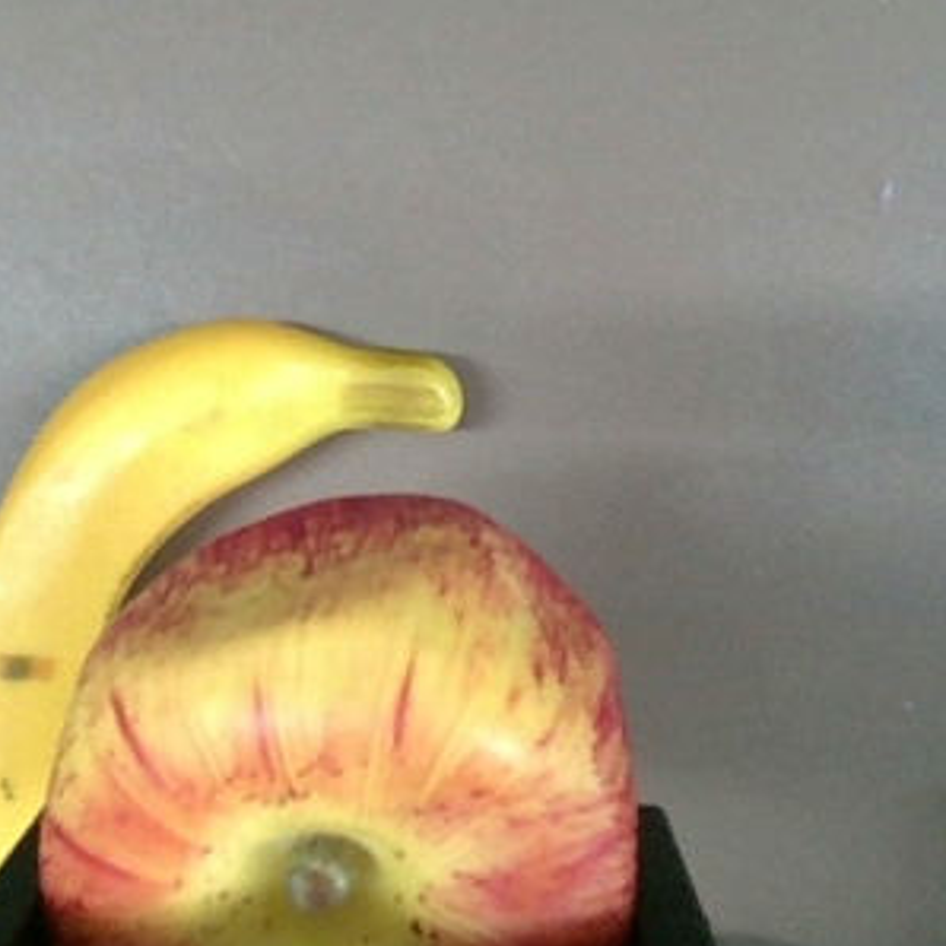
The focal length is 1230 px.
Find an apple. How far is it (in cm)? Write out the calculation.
Location: (338, 842)
Edge pixels: (42, 839), (633, 839)
Apparent span = 633 − 42 = 591 px
Physical span ≈ 6.1 cm
Distance from the camera = focal length × physical span / apparent span = 1230 × 6.1 / 591 = 12.7 cm
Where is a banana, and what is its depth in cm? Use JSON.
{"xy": [204, 407], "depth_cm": 26.0}
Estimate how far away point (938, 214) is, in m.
0.29
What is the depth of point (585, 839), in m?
0.12
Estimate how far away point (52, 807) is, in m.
0.13
